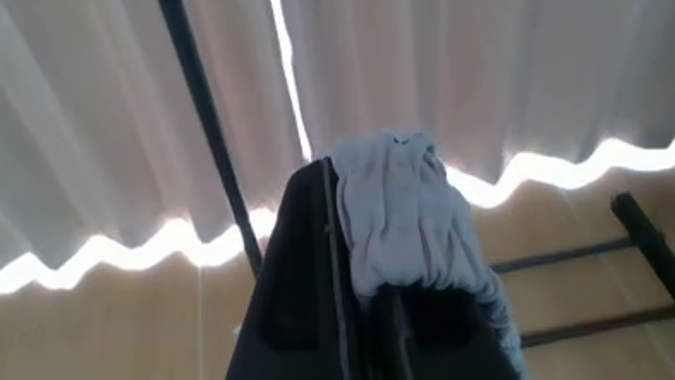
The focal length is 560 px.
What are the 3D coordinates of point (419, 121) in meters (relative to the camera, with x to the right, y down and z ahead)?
(0.151, -0.130, 1.069)

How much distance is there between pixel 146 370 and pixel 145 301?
0.156m

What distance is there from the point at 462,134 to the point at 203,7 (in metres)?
0.560

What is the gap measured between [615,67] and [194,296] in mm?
923

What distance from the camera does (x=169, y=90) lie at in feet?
3.004

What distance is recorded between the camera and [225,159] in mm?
662

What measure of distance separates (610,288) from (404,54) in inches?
22.94

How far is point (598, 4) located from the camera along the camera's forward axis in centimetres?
95.7

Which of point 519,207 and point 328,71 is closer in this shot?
point 328,71

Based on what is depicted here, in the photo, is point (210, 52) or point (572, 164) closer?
point (210, 52)

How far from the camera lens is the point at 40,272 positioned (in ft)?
3.938

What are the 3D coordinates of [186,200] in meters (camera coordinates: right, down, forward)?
(-0.307, 0.020, 1.102)

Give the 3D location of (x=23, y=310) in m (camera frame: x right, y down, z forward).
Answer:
(-0.680, 0.259, 1.149)

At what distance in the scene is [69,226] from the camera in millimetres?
1160

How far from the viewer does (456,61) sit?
993 mm

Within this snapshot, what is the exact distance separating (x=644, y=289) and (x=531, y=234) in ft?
0.729

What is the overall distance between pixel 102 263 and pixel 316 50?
689 millimetres

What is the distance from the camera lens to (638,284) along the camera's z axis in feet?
3.496

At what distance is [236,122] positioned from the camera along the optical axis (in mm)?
1016

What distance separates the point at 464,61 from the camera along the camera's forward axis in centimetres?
99.4

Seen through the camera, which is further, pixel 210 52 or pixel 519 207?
pixel 519 207
